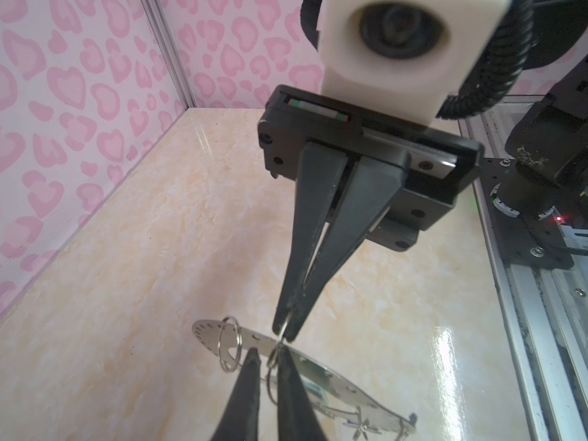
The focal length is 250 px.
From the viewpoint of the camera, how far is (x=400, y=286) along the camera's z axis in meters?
0.355

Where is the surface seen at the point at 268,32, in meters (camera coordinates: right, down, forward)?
(-0.066, -0.436, 0.605)

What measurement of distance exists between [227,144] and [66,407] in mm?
521

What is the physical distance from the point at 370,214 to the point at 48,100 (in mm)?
613

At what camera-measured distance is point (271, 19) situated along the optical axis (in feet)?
1.917

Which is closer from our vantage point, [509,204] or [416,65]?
[416,65]

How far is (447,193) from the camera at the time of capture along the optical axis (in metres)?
0.126

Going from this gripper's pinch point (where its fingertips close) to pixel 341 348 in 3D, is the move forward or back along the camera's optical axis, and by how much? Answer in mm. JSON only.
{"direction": "forward", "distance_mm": 216}

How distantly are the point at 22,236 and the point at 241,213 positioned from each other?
40.1cm

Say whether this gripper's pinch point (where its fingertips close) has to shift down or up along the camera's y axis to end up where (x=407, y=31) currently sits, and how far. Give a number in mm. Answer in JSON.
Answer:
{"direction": "up", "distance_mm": 91}

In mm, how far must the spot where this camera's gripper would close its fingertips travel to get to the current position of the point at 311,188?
68

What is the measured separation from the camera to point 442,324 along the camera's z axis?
1.061ft

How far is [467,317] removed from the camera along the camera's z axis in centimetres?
32.7

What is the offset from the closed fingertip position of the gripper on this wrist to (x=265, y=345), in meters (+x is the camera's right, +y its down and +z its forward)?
(-0.004, 0.005, 0.021)

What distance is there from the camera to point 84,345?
12.84 inches

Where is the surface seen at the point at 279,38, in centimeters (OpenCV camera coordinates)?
(-3.8, -42.2, 61.0)

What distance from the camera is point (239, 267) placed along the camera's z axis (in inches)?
15.27

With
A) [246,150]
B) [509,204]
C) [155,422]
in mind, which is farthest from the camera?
[246,150]

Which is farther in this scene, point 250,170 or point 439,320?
point 250,170

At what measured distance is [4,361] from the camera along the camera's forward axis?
1.042ft

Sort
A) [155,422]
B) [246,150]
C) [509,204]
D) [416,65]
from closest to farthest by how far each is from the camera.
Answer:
[416,65] → [155,422] → [509,204] → [246,150]

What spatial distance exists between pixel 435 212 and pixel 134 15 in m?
0.778

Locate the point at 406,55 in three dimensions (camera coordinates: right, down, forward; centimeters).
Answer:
(2.8, -3.9, 6.5)

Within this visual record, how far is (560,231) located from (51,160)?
33.06 inches

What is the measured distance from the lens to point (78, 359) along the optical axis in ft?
1.036

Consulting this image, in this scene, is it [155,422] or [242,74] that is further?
[242,74]

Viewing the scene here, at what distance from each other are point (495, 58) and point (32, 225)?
647mm
